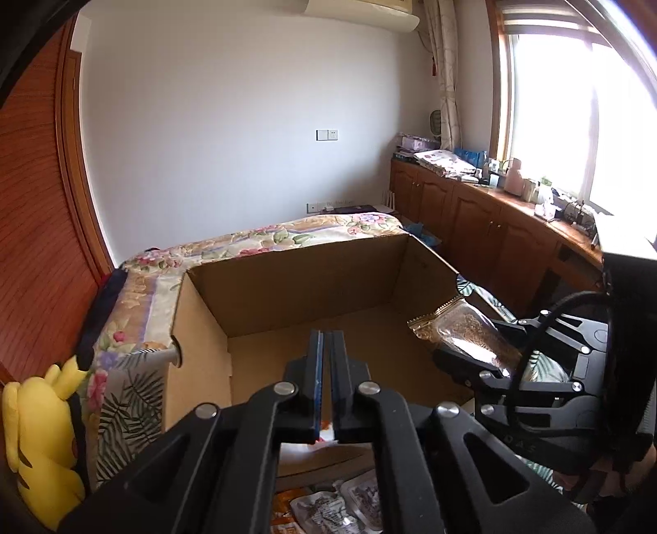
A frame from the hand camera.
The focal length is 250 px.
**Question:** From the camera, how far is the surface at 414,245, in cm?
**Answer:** It's 33.7 centimetres away.

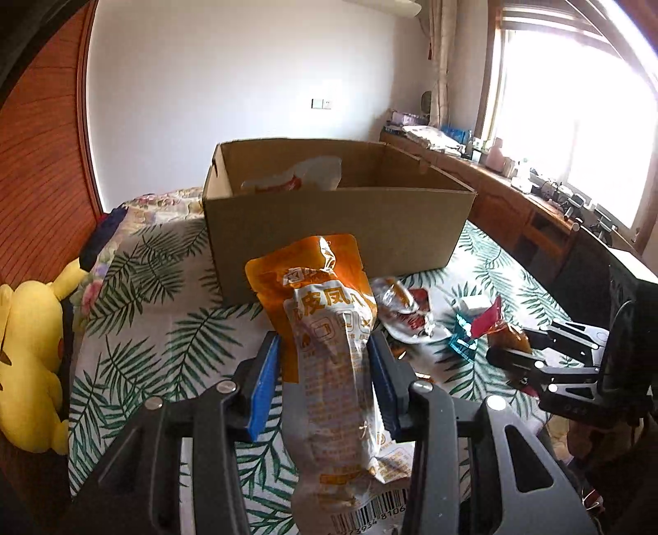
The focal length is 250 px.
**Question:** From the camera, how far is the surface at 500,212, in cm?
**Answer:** It's 115.4 centimetres away.

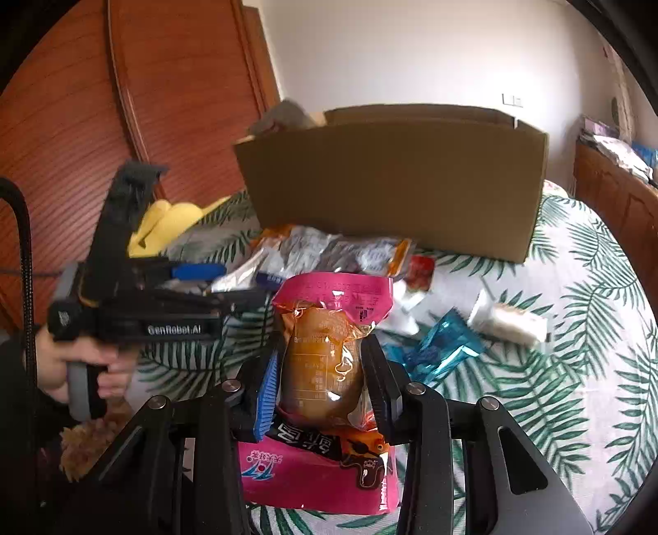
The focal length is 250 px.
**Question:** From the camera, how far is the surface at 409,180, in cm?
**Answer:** It's 19.1 centimetres away.

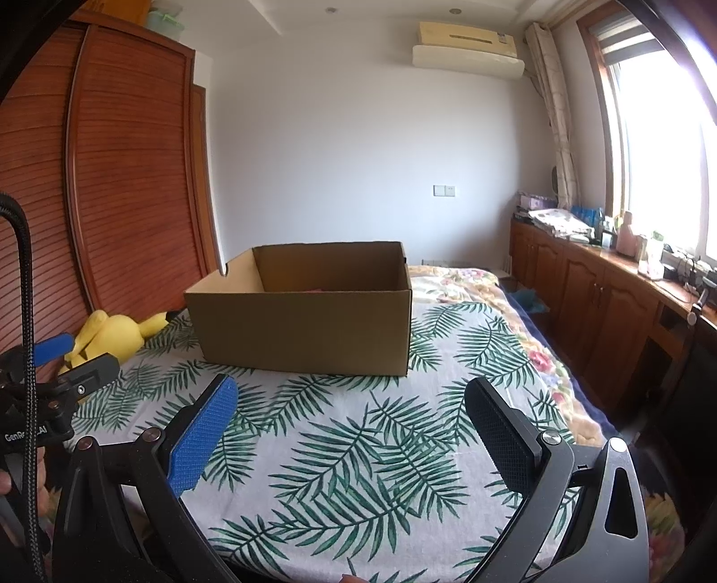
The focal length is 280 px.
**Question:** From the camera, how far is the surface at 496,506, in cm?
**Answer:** It's 16.5 centimetres away.

